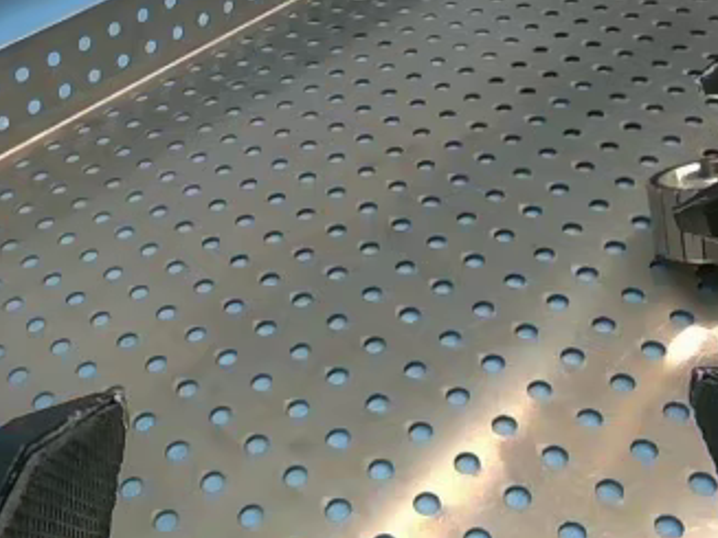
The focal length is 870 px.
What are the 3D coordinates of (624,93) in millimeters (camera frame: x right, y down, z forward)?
(98, -65, 325)

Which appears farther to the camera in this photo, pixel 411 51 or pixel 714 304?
pixel 411 51

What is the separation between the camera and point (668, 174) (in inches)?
9.88

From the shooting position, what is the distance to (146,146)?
335mm

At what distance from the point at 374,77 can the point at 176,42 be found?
9.3cm

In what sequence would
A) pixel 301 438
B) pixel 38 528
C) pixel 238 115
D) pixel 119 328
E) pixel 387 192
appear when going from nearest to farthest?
pixel 38 528
pixel 301 438
pixel 119 328
pixel 387 192
pixel 238 115

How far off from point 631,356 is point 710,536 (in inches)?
2.13

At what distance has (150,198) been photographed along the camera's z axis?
0.308 meters

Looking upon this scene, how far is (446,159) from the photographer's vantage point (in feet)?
1.002

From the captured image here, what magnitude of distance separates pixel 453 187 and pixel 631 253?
0.064m

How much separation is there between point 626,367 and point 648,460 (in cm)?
2.9

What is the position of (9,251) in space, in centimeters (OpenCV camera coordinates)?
(-12.0, -0.6, 29.3)

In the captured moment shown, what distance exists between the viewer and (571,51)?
0.353 m

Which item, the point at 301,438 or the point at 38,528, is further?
the point at 301,438

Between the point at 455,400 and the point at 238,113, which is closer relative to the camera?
the point at 455,400

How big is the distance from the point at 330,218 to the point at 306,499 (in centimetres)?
11.0

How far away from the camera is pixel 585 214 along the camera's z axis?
0.276 m

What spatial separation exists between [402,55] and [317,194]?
0.098 meters

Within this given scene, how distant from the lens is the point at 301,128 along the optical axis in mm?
331

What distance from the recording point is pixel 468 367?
0.233 meters

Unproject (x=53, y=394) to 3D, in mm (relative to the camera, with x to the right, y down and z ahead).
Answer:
(-87, 36, 241)

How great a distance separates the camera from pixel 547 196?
0.933 feet

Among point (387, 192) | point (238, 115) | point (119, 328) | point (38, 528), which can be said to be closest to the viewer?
point (38, 528)
